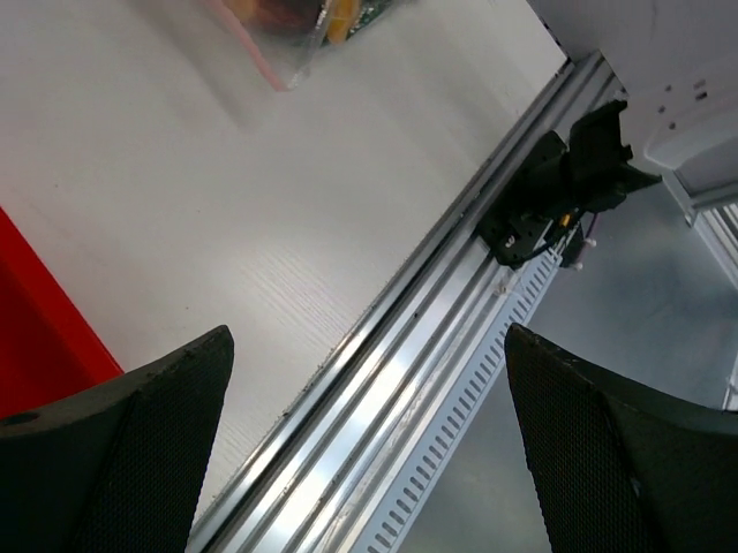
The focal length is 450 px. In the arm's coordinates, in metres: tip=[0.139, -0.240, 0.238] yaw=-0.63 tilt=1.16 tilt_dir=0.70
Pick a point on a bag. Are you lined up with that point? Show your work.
Bag: at (287, 40)
Where the gripper would land if lowered straight down: (232, 360)
Error right in the picture ≈ 0.027 m
Error up in the picture ≈ 0.280 m
Picture right, in the arm's axes = (cos(yaw), sin(yaw)) = (cos(-0.63), sin(-0.63)) = (0.808, -0.589)
Picture up, in the arm's axes = (-sin(yaw), cos(yaw)) = (0.589, 0.808)
Move = error right × picture right + error up × picture up = 0.027 × (0.808, -0.589) + 0.280 × (0.589, 0.808) = (0.187, 0.210) m
New position = tip + move = (0.139, -0.240) + (0.187, 0.210) = (0.326, -0.030) m
Distance to move = √(0.187² + 0.210²) = 0.281 m
Lined up (within 0.02 m)? 0.281 ≥ 0.02, so no
